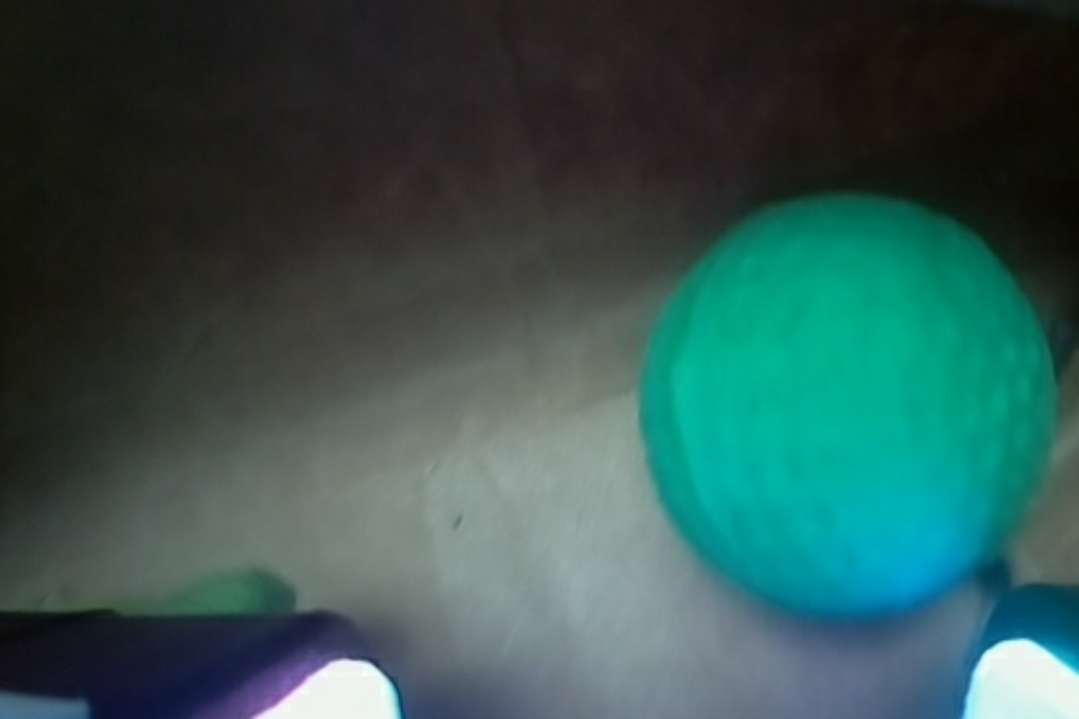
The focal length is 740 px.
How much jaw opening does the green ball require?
Maybe 3.7 centimeters.
